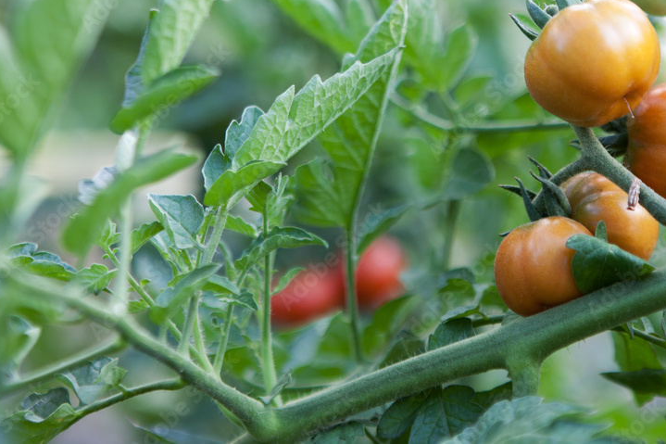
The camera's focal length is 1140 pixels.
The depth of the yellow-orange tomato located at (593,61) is 418 millimeters.
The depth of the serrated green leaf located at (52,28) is 346 millimeters.
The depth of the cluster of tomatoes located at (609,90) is 424 millimeters.
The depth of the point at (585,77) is 419 millimeters.
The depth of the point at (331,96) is 431 millimeters.
